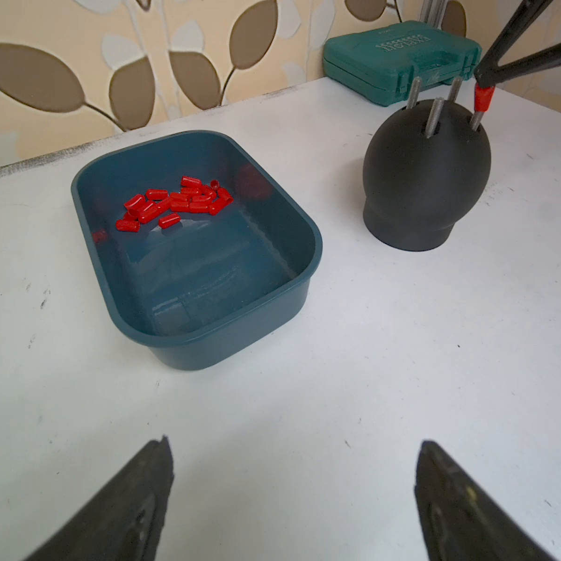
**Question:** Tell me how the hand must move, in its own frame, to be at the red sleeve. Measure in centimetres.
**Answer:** Estimate: 16 cm to the right, 10 cm up and 24 cm forward.

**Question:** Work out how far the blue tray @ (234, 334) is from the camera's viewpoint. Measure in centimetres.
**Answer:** I'd estimate 23 cm.

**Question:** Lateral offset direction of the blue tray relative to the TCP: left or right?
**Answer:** My answer: left.

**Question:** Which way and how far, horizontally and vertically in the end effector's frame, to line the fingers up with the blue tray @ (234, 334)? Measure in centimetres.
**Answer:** The alignment correction needed for the blue tray @ (234, 334) in the end effector's frame is 4 cm to the left and 5 cm down.

